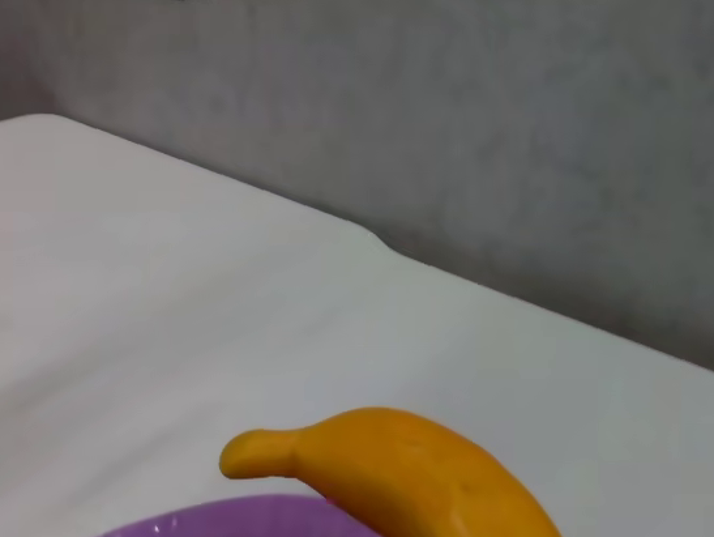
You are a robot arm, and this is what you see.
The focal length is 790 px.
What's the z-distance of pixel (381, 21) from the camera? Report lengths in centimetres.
around 61.1 cm
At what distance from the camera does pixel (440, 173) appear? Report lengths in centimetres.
around 62.7 cm
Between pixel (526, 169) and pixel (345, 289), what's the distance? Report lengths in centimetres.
around 16.2 cm
